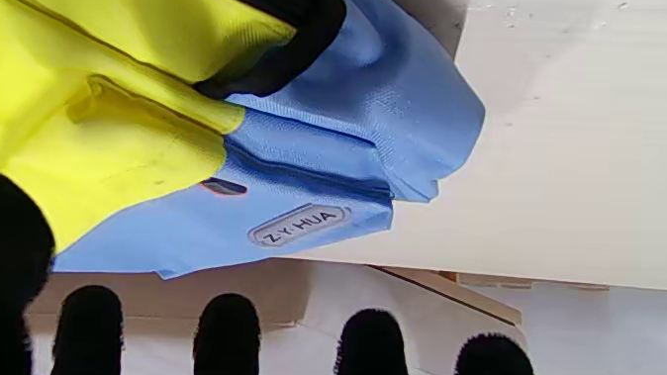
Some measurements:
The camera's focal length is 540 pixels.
Q: In terms of depth, which comes first from the camera: the point at column 392, row 305 or the point at column 649, row 128?
A: The point at column 649, row 128 is the nearer one.
Q: Is it the point at column 554, row 243 or the point at column 33, row 53 that's farther from the camera?
A: The point at column 554, row 243, it's more distant.
Q: Estimate depth: the point at column 617, row 272. Measure in inches.
A: Approximately 21.6 inches.
Q: please estimate depth for the point at column 231, row 120
Measure in inches.
A: About 7.1 inches.
Q: The point at column 373, row 17 — depth? Measure in inches.
A: It's roughly 6.5 inches from the lens.
